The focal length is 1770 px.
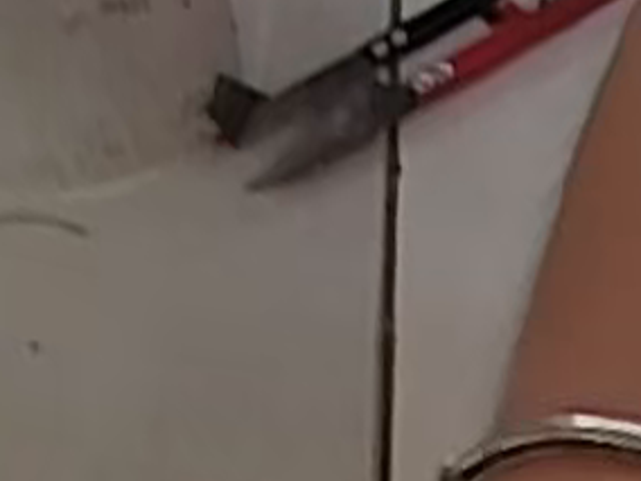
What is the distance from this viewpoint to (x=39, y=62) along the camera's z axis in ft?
1.11

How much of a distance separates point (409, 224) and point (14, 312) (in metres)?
0.08

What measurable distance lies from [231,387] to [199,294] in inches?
0.96

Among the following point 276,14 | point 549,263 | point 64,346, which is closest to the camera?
point 549,263

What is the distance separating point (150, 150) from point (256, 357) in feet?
0.18

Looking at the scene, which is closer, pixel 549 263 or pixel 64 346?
pixel 549 263

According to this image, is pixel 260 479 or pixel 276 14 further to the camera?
pixel 276 14

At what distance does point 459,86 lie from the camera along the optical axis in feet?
1.21

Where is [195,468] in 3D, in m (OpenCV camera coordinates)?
(-0.022, 0.041, 0.317)

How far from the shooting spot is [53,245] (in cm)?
35.5

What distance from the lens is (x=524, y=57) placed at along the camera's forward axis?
0.37 metres

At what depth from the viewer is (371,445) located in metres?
0.32

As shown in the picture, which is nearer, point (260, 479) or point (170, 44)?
point (260, 479)

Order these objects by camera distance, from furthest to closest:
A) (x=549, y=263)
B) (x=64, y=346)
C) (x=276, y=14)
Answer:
(x=276, y=14) > (x=64, y=346) > (x=549, y=263)

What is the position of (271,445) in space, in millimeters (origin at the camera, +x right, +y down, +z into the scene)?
(-9, 37, 320)

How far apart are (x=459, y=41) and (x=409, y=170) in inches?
1.29

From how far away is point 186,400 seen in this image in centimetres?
32.5

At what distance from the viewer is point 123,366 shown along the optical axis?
1.080 feet

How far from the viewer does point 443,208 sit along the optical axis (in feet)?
1.18

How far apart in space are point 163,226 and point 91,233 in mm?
14

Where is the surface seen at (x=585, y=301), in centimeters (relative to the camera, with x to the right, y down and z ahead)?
(4.5, 1.0, 29.8)

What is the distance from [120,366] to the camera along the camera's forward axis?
0.33 metres
